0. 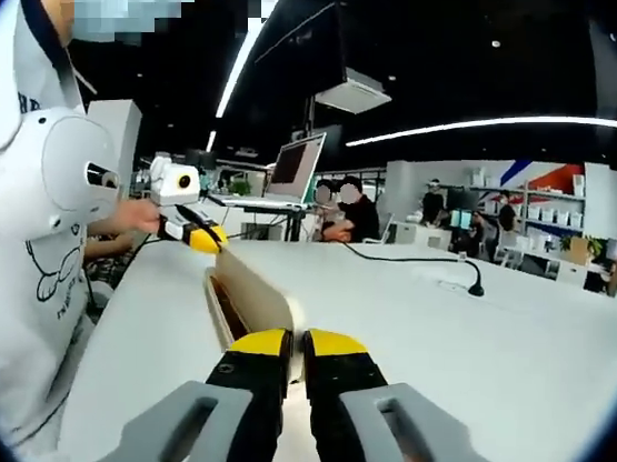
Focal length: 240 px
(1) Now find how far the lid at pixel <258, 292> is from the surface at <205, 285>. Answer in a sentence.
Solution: As the crow flies, the surface at <205, 285> to the lid at pixel <258, 292> is 16.7 centimeters.
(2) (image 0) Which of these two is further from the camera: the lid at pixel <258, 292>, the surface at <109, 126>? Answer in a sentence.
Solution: Depth comparison of the lid at pixel <258, 292> and the surface at <109, 126>: the farther is the surface at <109, 126>.
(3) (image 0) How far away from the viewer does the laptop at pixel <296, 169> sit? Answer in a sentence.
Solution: In camera coordinates, the laptop at pixel <296, 169> has a depth of 81.3 centimeters.
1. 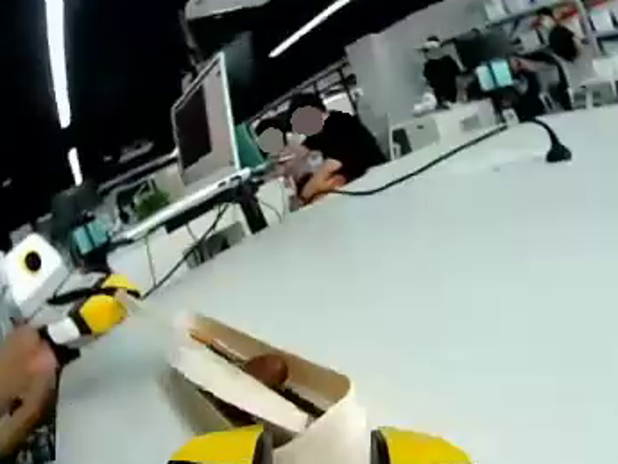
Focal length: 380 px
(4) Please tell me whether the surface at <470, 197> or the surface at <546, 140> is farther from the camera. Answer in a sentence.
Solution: Between the surface at <470, 197> and the surface at <546, 140>, the object deeper in the scene is the surface at <546, 140>.
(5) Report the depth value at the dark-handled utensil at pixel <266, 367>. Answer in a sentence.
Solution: From where the picture was taken, the dark-handled utensil at pixel <266, 367> is about 18.1 centimeters away.
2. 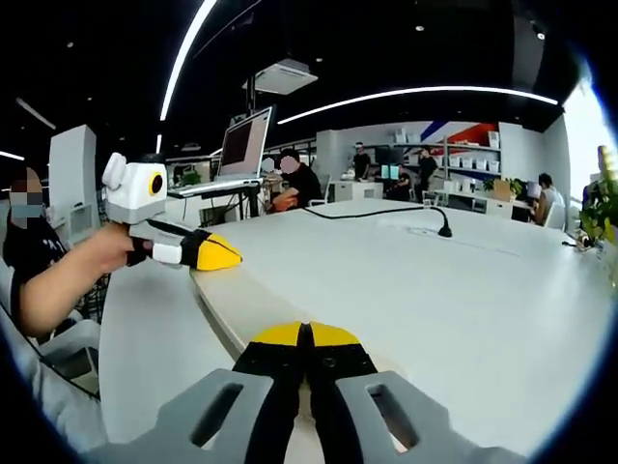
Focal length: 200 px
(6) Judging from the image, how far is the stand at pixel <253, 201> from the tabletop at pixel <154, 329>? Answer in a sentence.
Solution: distance from the stand at pixel <253, 201> to the tabletop at pixel <154, 329> is roughly 68.1 centimeters
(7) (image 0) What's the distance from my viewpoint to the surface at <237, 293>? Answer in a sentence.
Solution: Along the camera's viewing axis, the surface at <237, 293> is 23.0 centimeters out.
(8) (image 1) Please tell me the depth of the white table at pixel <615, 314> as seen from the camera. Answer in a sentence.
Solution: The depth of the white table at pixel <615, 314> is 13.1 centimeters.
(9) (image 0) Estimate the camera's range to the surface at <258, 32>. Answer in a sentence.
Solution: From where the picture was taken, the surface at <258, 32> is about 173.1 centimeters away.
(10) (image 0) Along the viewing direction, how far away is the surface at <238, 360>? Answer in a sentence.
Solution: Measured from the camera, the surface at <238, 360> is 7.7 centimeters away.
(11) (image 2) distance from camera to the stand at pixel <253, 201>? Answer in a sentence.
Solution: In camera coordinates, the stand at pixel <253, 201> has a depth of 78.3 centimeters.
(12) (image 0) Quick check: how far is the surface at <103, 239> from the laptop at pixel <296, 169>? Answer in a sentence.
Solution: The distance separating the surface at <103, 239> and the laptop at pixel <296, 169> is roughly 81.3 centimeters.
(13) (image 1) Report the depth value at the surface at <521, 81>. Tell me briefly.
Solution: The surface at <521, 81> sits 356.8 centimeters from the camera.
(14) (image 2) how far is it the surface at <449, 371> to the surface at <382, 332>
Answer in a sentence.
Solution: From the surface at <449, 371> to the surface at <382, 332> it is 7.1 centimeters.
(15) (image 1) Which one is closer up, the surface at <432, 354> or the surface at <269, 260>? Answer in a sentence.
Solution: Between the surface at <432, 354> and the surface at <269, 260>, the one closer to the camera is the surface at <432, 354>.
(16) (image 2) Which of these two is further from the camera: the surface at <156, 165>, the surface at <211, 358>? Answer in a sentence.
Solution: Of the surface at <156, 165> and the surface at <211, 358>, the one sitting further away is the surface at <156, 165>.
